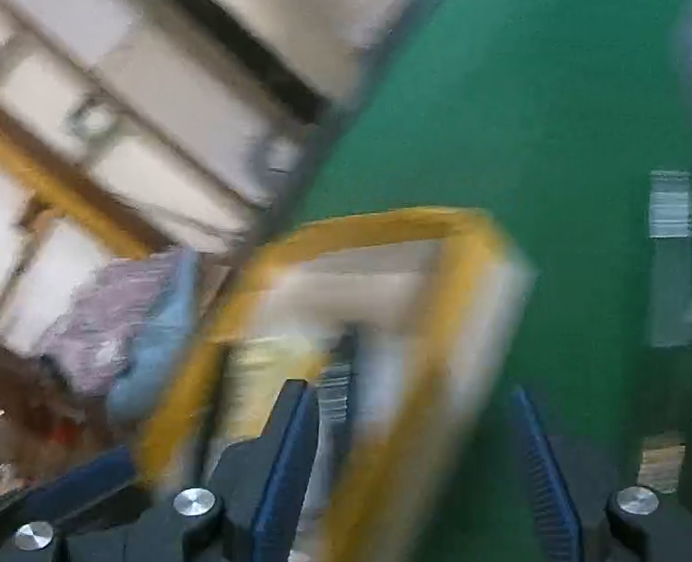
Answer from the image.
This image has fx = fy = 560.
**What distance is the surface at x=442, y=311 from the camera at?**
I'd say 20.6 centimeters.

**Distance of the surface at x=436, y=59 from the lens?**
Depth: 41.4 centimeters.

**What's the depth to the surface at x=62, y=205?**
168.3 centimeters.

